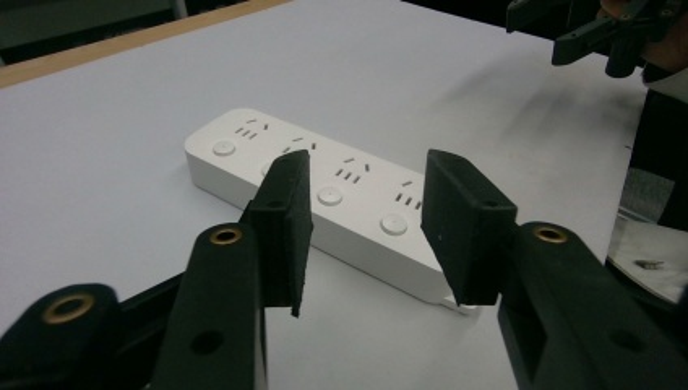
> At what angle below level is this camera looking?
45 degrees
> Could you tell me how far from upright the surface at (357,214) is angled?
90 degrees
